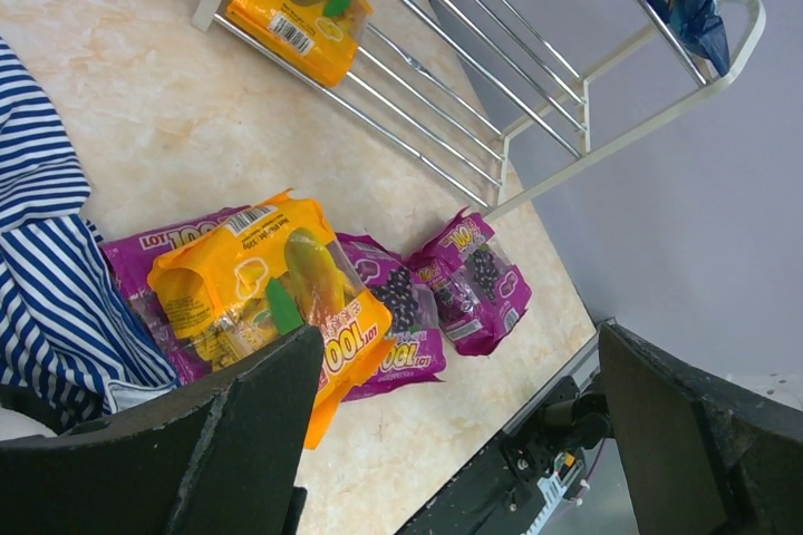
Operator: The blue-and-white striped cloth at pixel (66, 344) doesn't move. Which direction in the frame, up or down, does the purple candy bag at pixel (460, 262) have to travel to reach it?
Robot: down
Operator: In the camera view, which way is the blue-and-white striped cloth at pixel (66, 344) from the orange candy bag at pixel (259, 279): left or right?
Robot: left
Operator: Which direction, right or left, gets the purple candy bag at pixel (460, 262) over to the orange candy bag at pixel (259, 279)?
Robot: left
Operator: Looking at the blue-and-white striped cloth at pixel (66, 344), would the purple candy bag at pixel (460, 262) have to come closer to the camera or go farther from it to end up there?
Robot: closer
